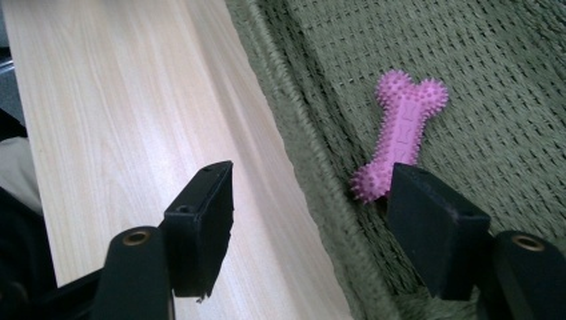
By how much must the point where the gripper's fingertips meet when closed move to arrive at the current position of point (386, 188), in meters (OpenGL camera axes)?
(0.069, -0.015, -0.104)

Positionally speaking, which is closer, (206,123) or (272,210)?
(272,210)

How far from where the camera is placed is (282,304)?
0.232 meters

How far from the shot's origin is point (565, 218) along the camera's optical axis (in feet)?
0.754

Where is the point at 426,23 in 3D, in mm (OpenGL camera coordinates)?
(143, 135, -285)

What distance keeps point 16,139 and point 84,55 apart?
7.01 inches

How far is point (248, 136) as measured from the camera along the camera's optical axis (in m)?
0.272

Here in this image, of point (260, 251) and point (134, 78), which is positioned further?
point (134, 78)

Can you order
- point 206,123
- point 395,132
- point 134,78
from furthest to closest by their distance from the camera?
point 134,78 → point 206,123 → point 395,132

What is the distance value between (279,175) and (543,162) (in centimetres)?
22.2

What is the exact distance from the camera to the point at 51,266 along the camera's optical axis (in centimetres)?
32.8

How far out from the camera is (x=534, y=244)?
0.063 metres

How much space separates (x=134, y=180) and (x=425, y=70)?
0.956 ft

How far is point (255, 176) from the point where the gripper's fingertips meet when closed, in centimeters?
15.3

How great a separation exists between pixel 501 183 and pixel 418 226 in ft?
0.695

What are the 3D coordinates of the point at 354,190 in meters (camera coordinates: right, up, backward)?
(0.055, -0.023, -0.223)

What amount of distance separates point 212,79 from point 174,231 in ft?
0.810

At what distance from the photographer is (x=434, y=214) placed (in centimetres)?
7.5

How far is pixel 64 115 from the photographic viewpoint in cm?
29.4

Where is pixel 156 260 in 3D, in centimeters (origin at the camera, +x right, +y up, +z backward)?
(-2.6, -2.1, -6.0)

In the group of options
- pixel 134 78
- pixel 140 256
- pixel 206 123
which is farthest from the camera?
pixel 134 78

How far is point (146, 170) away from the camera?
0.889 feet

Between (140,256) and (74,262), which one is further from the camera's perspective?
(74,262)

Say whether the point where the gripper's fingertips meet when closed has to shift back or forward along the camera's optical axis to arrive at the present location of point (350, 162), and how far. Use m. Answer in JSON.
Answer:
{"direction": "forward", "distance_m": 0.141}

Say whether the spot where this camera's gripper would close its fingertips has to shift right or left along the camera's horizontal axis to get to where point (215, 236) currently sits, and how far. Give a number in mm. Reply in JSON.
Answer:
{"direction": "left", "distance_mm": 27}

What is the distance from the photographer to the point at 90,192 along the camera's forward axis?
269 mm

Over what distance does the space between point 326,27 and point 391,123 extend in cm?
12.9
